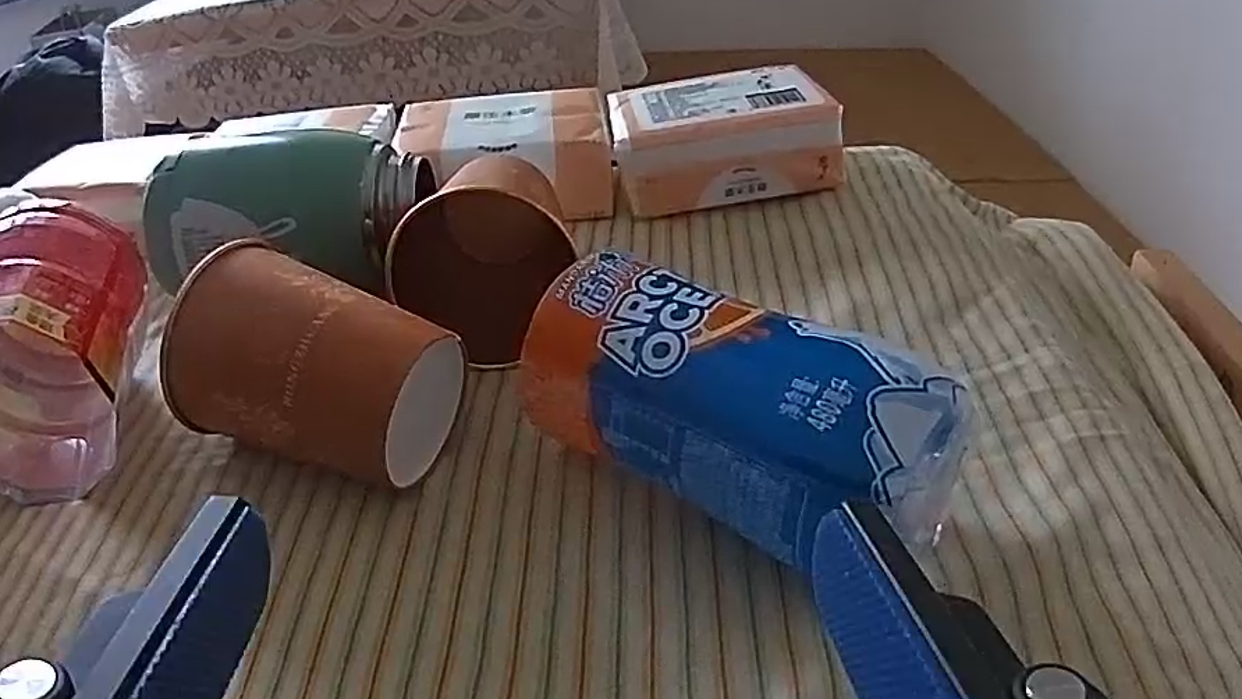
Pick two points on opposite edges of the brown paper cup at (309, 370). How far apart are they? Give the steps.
True size ≈ 5.9 cm
Edges: (272, 450), (349, 287)
Size in the image = √((349 - 272)² + (450 - 287)²) = 180 px
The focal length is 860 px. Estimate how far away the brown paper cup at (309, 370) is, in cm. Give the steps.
Depth = focal length × true size / size in the image = 860 × 5.9 / 180 = 28.2 cm
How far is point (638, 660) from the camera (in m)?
0.212
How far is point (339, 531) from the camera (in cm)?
26.3
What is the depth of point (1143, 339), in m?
0.313
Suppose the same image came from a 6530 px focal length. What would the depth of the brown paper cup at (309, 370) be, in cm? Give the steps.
Depth = focal length × true size / size in the image = 6530 × 5.9 / 180 = 214.0 cm
